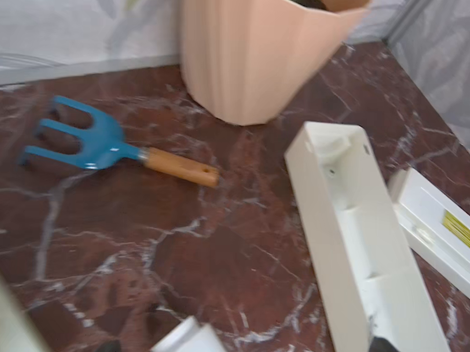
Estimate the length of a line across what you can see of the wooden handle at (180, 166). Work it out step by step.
True size ≈ 8.0 cm
Opposite edges: (147, 156), (218, 179)
Size in the image = √((218 - 147)² + (179 - 156)²) = 75 px
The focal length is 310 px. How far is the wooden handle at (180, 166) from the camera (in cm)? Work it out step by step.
Distance from the camera = focal length × true size / size in the image = 310 × 8.0 / 75 = 33.1 cm
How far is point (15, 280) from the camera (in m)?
0.261
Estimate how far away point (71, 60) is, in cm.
39.7
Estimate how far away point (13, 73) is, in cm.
35.8
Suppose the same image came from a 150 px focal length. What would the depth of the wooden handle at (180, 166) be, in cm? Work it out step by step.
Distance from the camera = focal length × true size / size in the image = 150 × 8.0 / 75 = 16.0 cm
